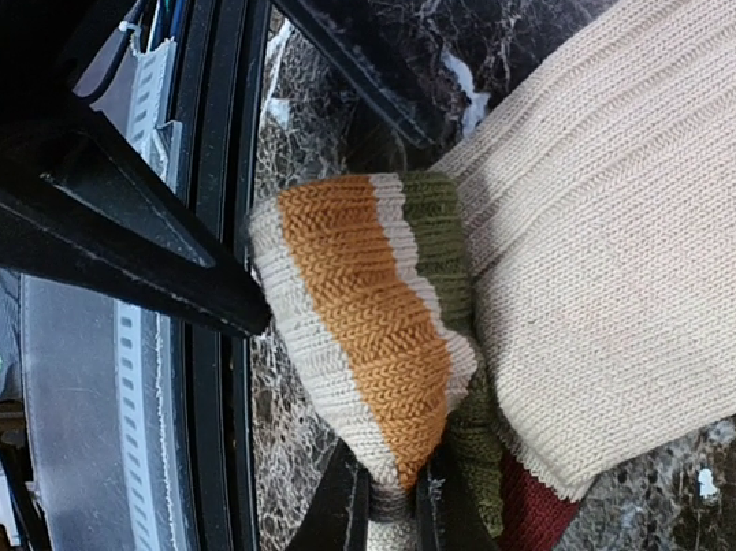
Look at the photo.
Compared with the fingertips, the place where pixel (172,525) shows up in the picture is lower.
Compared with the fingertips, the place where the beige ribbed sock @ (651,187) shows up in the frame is higher.
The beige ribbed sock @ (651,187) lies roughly 0.08 m from the fingertips.
